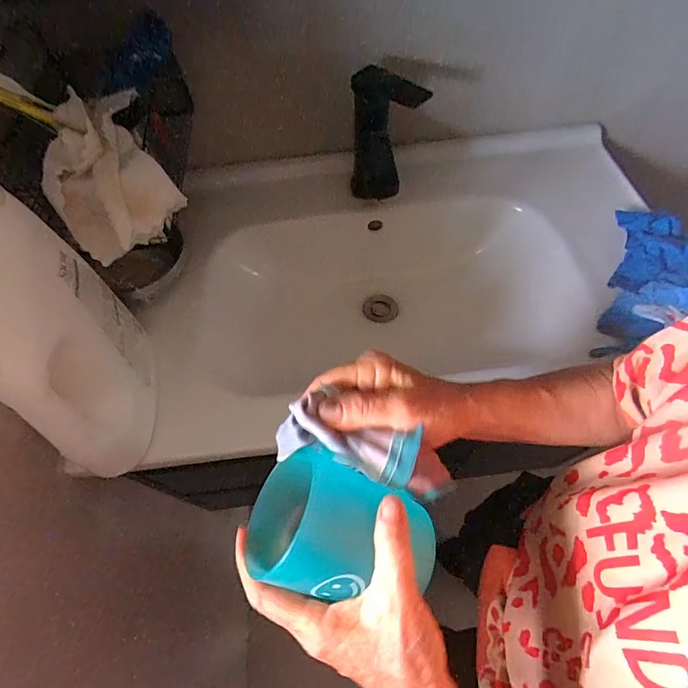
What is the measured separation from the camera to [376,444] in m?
0.25

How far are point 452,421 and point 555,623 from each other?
0.18m

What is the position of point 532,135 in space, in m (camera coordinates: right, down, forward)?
(0.322, -0.357, 0.674)

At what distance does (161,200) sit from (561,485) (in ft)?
1.45

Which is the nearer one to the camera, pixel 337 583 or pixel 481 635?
pixel 337 583

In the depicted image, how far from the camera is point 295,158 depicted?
640 millimetres

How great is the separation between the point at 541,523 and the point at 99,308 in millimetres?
447

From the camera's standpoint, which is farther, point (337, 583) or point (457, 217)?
point (457, 217)

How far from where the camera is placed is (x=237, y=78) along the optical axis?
1.663ft

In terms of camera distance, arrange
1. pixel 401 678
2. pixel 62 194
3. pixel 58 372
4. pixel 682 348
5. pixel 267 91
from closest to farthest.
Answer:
pixel 401 678 < pixel 682 348 < pixel 58 372 < pixel 62 194 < pixel 267 91

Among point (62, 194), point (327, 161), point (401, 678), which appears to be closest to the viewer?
point (401, 678)

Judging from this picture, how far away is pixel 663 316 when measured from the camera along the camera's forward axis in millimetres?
441

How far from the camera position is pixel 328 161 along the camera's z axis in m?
0.62

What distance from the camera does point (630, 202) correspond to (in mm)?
607

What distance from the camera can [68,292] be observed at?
0.34 metres

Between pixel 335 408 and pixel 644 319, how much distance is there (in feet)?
1.35

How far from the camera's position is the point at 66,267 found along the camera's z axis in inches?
13.41

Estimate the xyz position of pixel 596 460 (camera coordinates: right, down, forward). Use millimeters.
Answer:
(198, 91, 310)

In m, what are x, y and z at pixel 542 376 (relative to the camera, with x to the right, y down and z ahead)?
(0.173, 0.029, 0.344)

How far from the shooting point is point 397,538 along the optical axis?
0.23 m

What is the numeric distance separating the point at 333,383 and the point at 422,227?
462 mm

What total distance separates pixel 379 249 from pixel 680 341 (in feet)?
1.52

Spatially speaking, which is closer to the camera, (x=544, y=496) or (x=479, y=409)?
(x=479, y=409)
